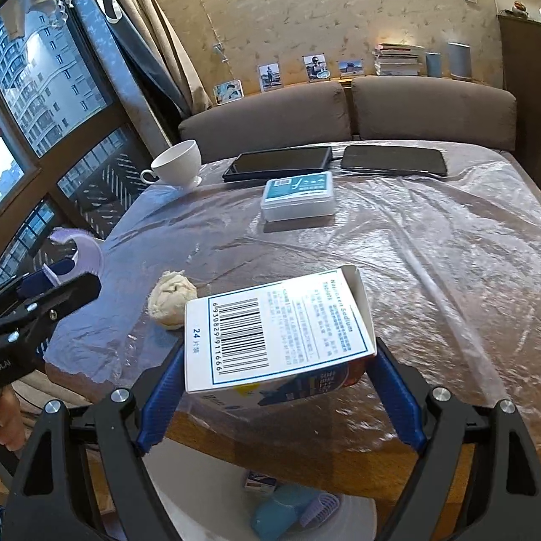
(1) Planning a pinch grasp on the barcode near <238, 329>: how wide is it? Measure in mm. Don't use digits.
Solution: twenty-one millimetres
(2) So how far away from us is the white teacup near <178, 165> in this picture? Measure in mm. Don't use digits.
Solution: three hundred fifty-five millimetres
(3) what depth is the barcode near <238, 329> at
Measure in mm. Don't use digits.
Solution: one hundred five millimetres
